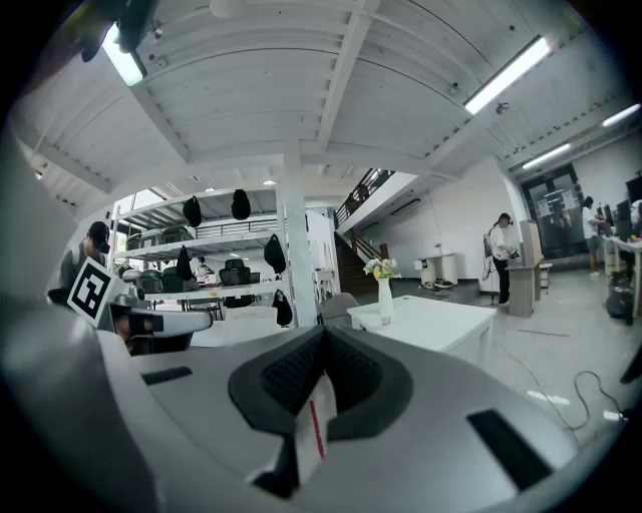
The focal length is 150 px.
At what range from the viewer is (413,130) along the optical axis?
1.682m

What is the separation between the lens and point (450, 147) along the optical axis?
174.1 cm

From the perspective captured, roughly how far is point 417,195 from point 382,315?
4.200 meters

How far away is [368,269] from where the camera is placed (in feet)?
3.317

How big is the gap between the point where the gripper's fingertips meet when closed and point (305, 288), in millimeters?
1515

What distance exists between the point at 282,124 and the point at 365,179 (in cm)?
404.1

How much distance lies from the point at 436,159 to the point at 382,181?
6.484 feet

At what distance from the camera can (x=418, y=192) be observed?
370.6cm

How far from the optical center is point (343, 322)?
5.280 feet

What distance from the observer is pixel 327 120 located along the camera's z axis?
138.8 cm

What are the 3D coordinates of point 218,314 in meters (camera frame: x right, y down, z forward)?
(-1.794, 1.006, 2.098)

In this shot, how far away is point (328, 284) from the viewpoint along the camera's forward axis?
12.707ft

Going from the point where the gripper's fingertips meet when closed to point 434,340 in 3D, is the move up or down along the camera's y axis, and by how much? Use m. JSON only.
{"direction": "down", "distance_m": 0.300}

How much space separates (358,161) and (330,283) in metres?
2.780

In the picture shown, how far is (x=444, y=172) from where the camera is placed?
248.5cm

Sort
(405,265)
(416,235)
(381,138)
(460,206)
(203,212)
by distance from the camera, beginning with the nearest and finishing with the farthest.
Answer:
1. (203,212)
2. (381,138)
3. (460,206)
4. (416,235)
5. (405,265)

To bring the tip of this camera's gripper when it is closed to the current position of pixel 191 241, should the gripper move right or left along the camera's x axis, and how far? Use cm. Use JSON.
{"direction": "left", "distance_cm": 107.2}

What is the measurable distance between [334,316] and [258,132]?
247.0 centimetres

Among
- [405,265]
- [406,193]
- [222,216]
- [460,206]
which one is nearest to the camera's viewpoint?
[222,216]

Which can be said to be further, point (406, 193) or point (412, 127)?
point (406, 193)

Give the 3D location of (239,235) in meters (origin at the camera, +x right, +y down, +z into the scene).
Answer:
(-0.676, -0.137, 1.075)

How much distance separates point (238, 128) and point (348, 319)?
105.23 inches

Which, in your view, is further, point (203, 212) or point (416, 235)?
point (416, 235)

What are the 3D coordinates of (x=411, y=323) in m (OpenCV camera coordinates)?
(0.453, 0.371, 0.702)

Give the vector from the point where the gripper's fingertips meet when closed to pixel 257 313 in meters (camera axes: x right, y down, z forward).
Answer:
(-0.479, 0.367, 0.864)

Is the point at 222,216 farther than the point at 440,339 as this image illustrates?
Yes

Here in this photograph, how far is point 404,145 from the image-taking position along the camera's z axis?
6.664 feet
